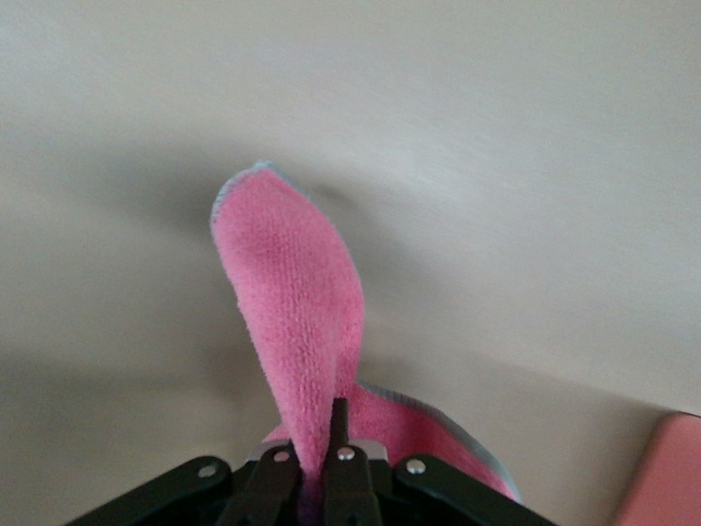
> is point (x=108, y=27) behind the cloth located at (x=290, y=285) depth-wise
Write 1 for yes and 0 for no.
1
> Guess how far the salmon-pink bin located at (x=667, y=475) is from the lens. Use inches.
9.1 in
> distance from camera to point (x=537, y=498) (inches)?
10.1 in
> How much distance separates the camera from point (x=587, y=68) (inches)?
8.4 in
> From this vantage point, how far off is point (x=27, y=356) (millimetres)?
232 mm
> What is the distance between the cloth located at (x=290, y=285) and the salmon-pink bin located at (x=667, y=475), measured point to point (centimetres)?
24.2 cm
